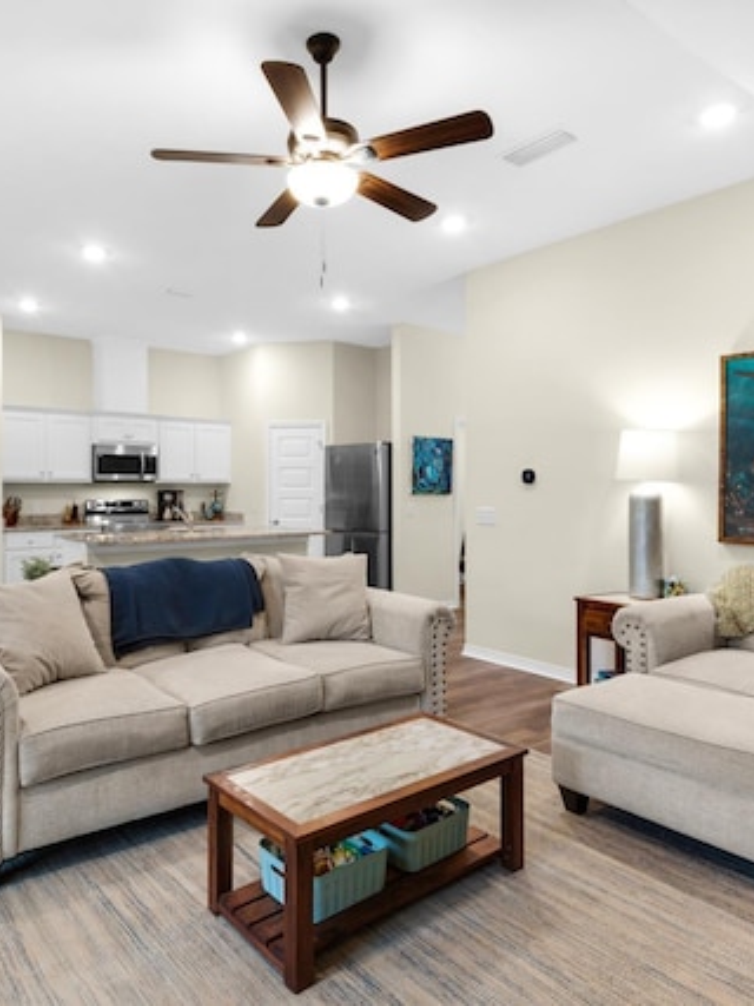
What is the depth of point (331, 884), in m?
2.053
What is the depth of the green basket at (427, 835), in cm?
226.0
